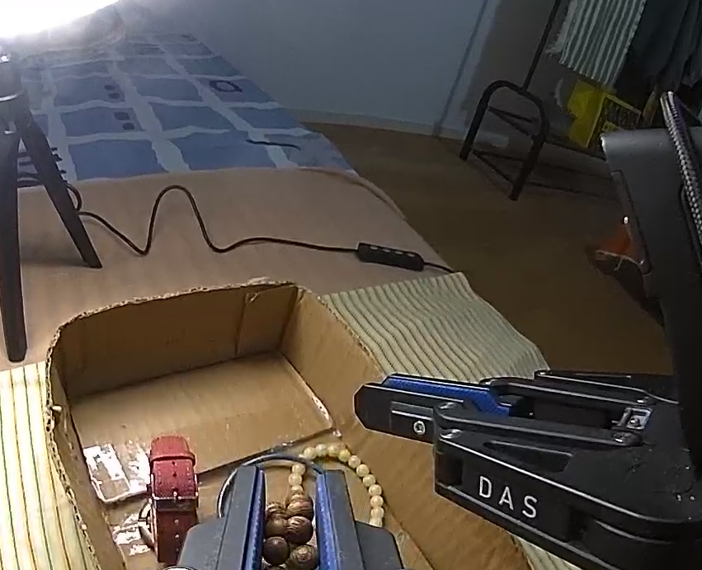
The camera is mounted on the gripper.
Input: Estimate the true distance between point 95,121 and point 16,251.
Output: 47.2 centimetres.
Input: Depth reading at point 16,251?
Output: 28.4 centimetres.
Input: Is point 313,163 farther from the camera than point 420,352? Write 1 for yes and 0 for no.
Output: 1
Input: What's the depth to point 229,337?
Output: 32.5 centimetres.
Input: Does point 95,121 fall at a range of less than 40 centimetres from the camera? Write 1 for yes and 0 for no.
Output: 0
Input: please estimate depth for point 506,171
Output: 197.4 centimetres.
